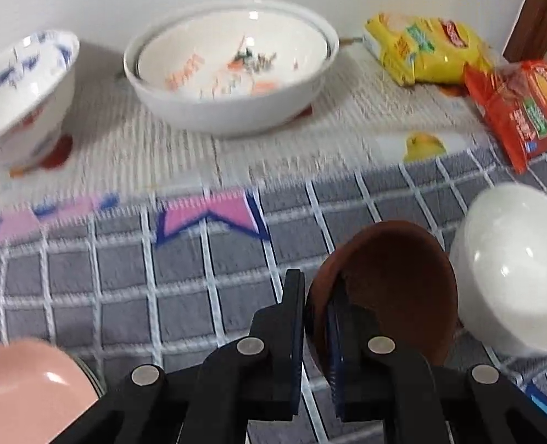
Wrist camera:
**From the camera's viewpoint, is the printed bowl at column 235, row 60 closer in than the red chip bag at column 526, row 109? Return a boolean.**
False

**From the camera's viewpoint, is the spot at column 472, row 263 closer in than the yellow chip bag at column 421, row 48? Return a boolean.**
True

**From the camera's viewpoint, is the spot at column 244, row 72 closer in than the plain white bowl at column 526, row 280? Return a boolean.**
False

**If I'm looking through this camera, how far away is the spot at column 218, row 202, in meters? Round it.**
The spot at column 218, row 202 sits about 0.25 m away.

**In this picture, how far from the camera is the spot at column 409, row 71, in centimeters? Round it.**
Somewhere near 31 cm.

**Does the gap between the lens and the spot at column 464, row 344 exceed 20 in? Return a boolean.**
False

